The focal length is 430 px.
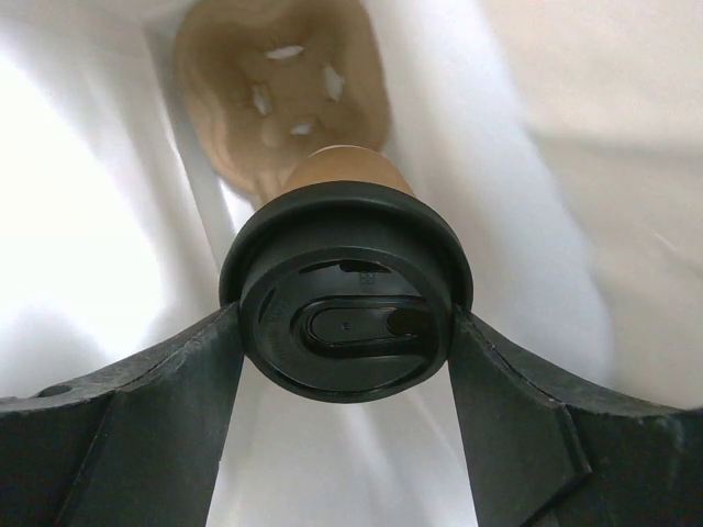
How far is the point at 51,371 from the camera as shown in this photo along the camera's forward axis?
25.2 centimetres

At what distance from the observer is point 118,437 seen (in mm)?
72

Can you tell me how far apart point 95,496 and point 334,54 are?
27.5 centimetres

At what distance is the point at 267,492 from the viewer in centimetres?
33.9

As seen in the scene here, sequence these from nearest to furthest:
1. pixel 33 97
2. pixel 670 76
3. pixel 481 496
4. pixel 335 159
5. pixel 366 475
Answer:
pixel 481 496, pixel 335 159, pixel 33 97, pixel 670 76, pixel 366 475

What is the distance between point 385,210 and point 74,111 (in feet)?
0.68

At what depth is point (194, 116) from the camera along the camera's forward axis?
267mm

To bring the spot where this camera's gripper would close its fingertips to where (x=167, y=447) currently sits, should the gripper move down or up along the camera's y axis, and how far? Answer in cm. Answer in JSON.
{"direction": "down", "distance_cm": 2.1}

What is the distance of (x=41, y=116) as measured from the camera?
0.753ft

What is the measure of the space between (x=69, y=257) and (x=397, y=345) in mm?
210

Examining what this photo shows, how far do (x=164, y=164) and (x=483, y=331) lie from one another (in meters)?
0.23

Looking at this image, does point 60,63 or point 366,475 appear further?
point 366,475

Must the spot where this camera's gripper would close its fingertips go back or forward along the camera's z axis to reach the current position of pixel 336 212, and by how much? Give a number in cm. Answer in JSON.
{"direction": "back", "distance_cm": 1.9}

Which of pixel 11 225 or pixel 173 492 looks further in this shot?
pixel 11 225

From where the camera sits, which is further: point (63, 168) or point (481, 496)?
point (63, 168)

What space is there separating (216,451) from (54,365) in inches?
7.58

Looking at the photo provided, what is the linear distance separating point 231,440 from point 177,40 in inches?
10.66

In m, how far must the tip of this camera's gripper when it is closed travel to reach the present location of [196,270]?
0.17

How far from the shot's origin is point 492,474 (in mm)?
97

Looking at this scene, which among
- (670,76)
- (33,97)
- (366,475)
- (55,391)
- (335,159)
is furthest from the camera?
(366,475)

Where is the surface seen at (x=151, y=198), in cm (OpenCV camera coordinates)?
(-12.8, -3.9, 26.3)

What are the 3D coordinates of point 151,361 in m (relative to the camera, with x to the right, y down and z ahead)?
(-0.045, 0.022, 0.093)

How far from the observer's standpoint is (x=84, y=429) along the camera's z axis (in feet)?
0.21

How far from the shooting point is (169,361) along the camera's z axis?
3.67 inches

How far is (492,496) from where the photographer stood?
3.82 inches

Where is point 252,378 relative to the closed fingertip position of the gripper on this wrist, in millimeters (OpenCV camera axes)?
(-74, 67, 167)

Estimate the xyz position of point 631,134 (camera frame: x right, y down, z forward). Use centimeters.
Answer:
(18.7, -8.8, 29.5)
